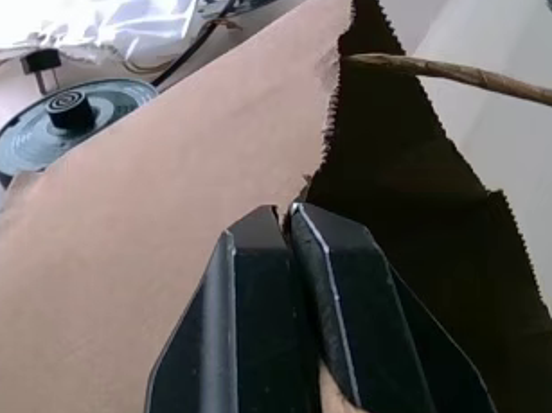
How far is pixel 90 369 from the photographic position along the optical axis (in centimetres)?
12.8

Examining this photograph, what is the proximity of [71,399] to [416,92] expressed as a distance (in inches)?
3.64

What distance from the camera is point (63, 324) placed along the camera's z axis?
147 millimetres

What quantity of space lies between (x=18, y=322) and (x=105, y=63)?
0.366 meters

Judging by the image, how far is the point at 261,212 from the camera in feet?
0.328

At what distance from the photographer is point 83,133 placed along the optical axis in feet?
1.337

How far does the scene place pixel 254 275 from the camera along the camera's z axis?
0.072 meters

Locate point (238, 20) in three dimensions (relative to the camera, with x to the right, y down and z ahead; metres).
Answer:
(-0.029, -0.142, 0.538)

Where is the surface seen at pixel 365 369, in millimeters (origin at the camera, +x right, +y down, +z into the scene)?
(8, 14, 62)

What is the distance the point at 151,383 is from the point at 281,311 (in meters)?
0.014

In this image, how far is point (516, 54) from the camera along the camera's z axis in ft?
1.337

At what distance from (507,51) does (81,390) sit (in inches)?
14.03

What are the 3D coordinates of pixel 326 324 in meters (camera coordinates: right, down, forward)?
(0.005, 0.011, 0.067)

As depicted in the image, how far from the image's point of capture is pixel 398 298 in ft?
0.233

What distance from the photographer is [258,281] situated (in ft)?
0.234

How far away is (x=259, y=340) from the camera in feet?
0.212
